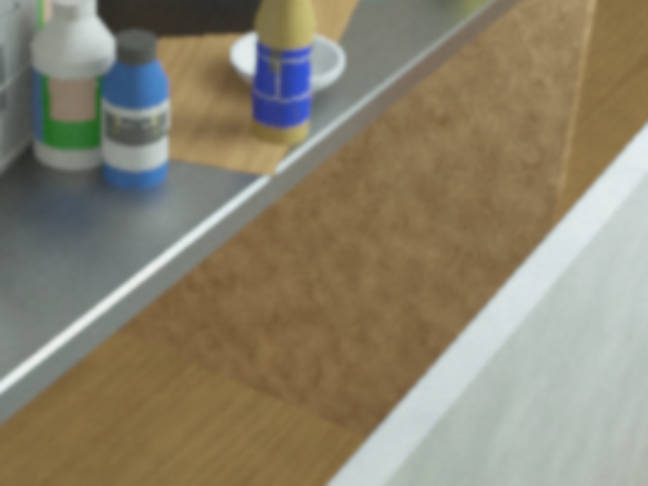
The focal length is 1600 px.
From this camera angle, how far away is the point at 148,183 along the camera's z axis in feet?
3.73

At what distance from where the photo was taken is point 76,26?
1103 mm

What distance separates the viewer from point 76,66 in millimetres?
1104

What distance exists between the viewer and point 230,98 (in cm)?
125.5

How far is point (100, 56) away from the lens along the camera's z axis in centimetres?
111.1

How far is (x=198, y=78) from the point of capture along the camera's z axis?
1.28 meters

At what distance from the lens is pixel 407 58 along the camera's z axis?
133.7 cm
